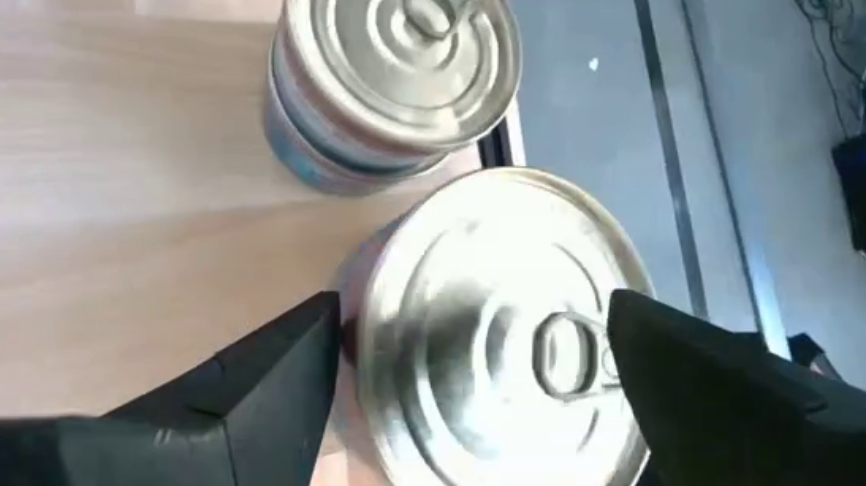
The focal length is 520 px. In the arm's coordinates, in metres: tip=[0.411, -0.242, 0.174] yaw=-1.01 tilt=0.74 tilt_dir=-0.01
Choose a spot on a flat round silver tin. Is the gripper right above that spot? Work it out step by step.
Flat round silver tin: pixel (496, 336)
Spot straight below the gripper: (444, 316)
Error right in the picture ≈ 0.013 m
Error up in the picture ≈ -0.005 m
Picture right, in the arm's axes = (cos(yaw), sin(yaw)) = (cos(-1.01), sin(-1.01)) = (0.532, -0.847)
Picture up, in the arm's axes = (-sin(yaw), cos(yaw)) = (0.847, 0.532)
Move = error right * picture right + error up * picture up = 0.013 * (0.532, -0.847) + (-0.005) * (0.847, 0.532) = (0.003, -0.014) m
New position = tip + move = (0.411, -0.242) + (0.003, -0.014) = (0.414, -0.256) m
Length of the move = sqrt(0.003^2 + (-0.014)^2) = 0.014 m
Lined up (within 0.02 m)? 0.014 < 0.02, so yes
